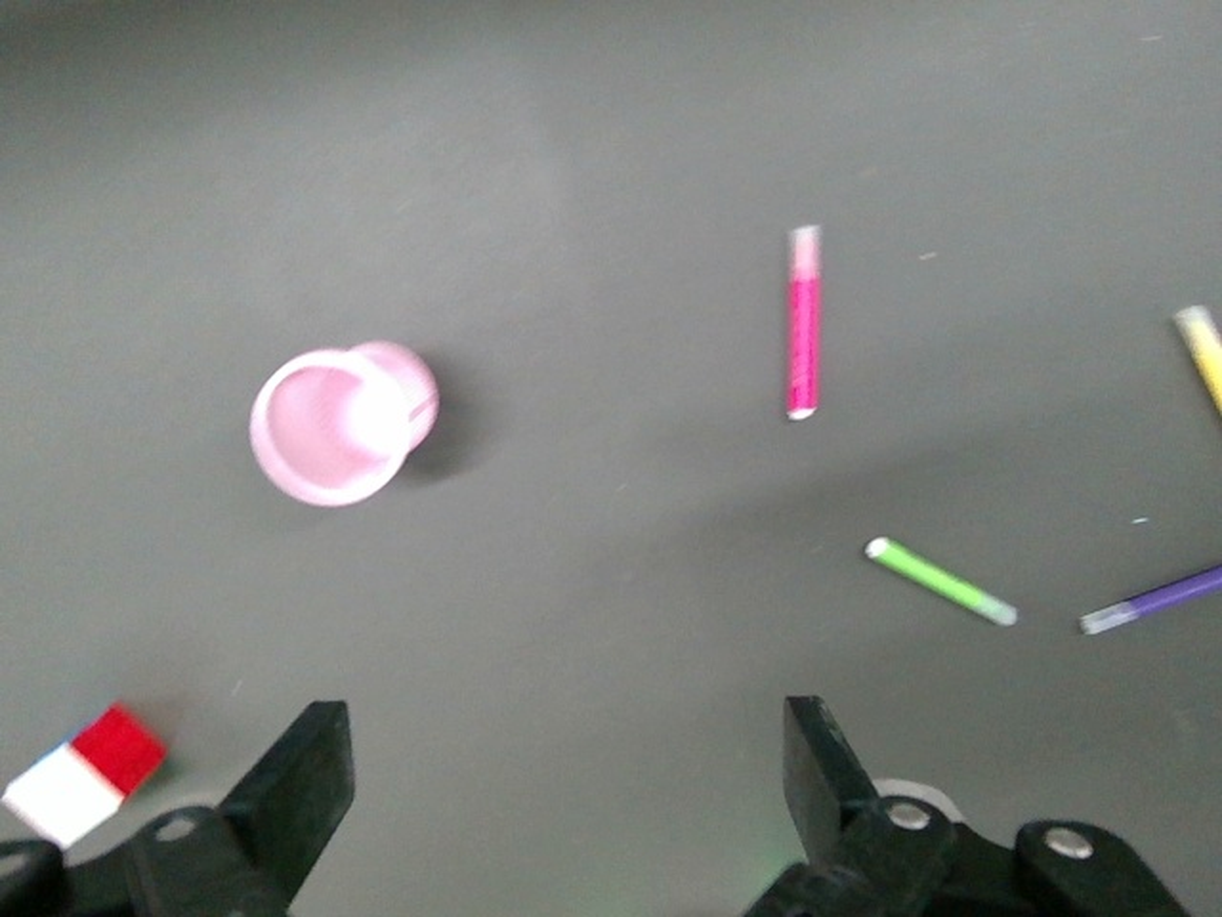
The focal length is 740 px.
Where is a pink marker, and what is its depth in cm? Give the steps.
Location: (802, 321)
Edges: (804, 226), (804, 419)
Apparent span = 419 - 226 = 193 px
Actual span ~ 13.6 cm
Depth = focal length * actual span / apparent span = 740 * 13.6 / 193 = 52.1 cm
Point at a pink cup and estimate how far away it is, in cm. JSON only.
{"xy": [346, 426], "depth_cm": 53.4}
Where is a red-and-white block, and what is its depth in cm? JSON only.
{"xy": [86, 774], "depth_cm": 53.7}
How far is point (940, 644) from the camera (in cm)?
59.4
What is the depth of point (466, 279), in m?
0.517
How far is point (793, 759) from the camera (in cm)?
14.0
